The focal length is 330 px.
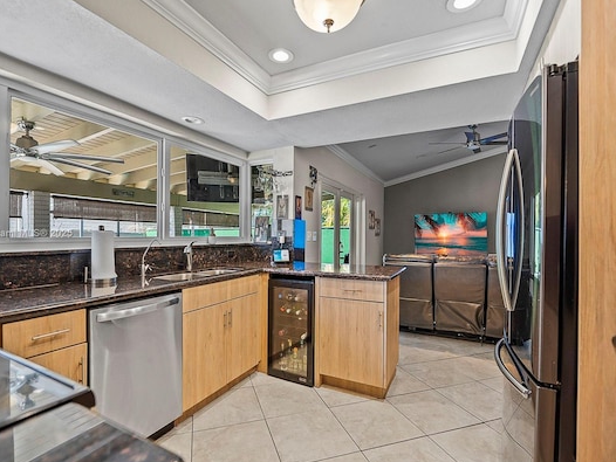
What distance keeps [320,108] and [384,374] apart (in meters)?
2.12

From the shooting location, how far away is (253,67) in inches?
100

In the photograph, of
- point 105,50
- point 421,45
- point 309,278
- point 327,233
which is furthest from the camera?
point 327,233

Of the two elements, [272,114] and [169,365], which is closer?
[169,365]

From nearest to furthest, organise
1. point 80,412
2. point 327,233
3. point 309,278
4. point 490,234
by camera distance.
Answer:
point 80,412, point 309,278, point 327,233, point 490,234

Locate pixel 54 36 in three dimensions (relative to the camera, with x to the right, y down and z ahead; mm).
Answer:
(-1291, -986, 1623)

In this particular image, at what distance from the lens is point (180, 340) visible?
2.06 metres

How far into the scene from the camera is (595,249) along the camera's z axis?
3.66 feet

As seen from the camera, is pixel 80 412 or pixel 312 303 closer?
pixel 80 412

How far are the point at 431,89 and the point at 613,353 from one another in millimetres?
1877

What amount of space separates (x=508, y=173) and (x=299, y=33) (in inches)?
62.5

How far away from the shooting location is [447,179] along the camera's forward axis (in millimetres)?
7707

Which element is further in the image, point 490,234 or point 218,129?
point 490,234

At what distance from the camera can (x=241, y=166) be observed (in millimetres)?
3916

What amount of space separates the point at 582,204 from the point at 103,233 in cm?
244

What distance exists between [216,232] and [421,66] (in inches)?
96.1

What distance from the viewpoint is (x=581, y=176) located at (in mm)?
1140

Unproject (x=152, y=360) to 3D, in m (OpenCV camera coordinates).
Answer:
(-0.91, 0.76, 1.87)

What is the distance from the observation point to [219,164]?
11.8 feet

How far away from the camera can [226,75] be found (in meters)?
2.33

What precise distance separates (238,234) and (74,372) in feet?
7.98

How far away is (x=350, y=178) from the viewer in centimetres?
586

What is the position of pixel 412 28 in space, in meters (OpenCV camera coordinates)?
(0.68, -1.33, 2.18)
